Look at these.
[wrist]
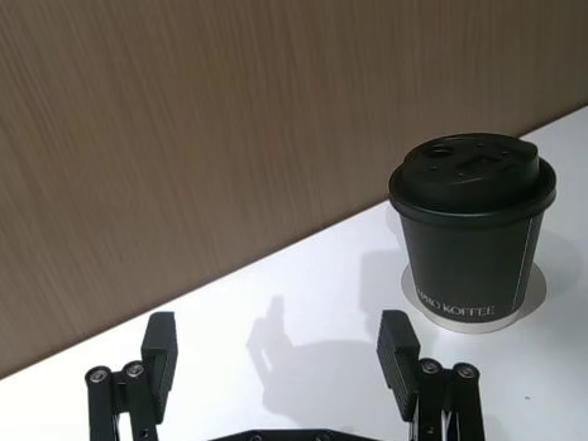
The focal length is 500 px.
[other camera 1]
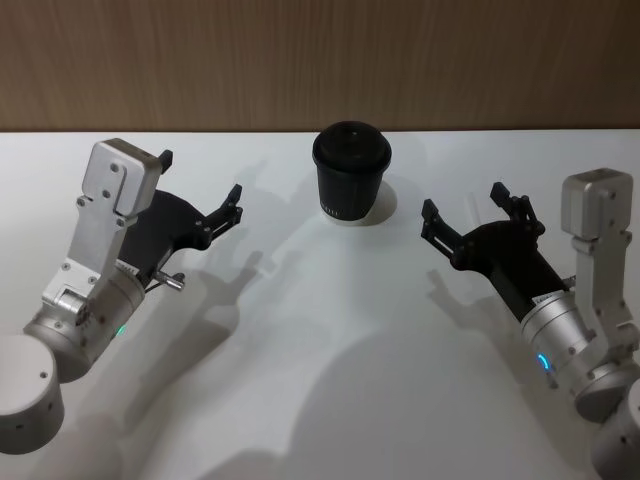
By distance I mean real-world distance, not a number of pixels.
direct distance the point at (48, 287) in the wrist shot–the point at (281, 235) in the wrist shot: 0.19 metres
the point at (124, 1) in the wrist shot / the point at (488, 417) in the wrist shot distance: 0.32 metres
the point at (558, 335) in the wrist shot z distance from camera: 0.30 metres
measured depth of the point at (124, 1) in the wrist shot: 0.30 metres
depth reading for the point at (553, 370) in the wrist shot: 0.28 metres
